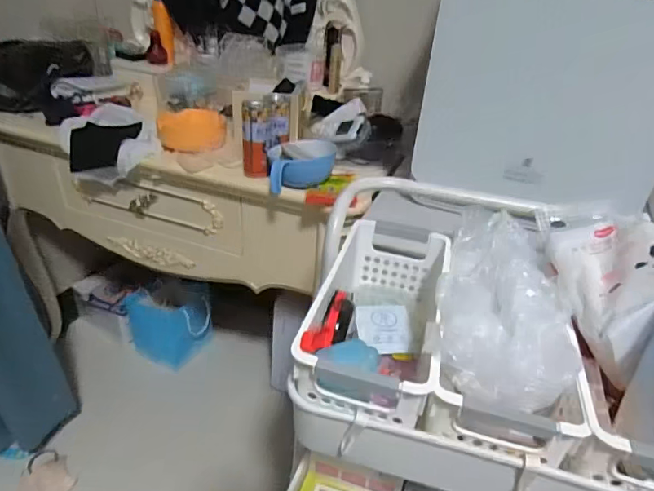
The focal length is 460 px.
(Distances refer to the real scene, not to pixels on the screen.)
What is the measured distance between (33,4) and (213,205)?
79.2 centimetres

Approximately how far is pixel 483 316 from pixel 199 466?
1.14 meters

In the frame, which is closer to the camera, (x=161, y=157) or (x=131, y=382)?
(x=161, y=157)

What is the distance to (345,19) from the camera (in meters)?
1.05

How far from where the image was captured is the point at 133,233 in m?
1.05

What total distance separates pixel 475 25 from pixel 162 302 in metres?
1.14

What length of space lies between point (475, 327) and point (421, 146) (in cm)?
36.9

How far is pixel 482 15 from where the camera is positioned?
24.36 inches

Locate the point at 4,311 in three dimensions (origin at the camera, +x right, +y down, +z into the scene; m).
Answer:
(-0.711, 0.145, 1.021)

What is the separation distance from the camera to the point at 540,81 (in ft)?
2.08

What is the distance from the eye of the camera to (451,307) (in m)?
0.46

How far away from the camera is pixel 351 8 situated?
1.04 meters

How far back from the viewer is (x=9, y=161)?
1123 millimetres

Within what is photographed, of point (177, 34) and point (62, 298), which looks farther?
point (62, 298)

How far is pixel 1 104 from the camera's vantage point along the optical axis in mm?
1058

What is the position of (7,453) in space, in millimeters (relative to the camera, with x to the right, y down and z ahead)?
(-744, 484, 1080)

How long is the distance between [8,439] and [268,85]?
101.9 cm

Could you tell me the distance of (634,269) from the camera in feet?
1.43

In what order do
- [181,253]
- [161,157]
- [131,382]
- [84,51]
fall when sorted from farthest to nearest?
[131,382] > [84,51] > [181,253] > [161,157]

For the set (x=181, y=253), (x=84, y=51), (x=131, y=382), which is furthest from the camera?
(x=131, y=382)

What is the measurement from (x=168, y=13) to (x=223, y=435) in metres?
1.18

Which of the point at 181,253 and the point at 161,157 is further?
the point at 181,253

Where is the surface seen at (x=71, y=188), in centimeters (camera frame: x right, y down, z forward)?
(-58.1, -12.9, 105.2)
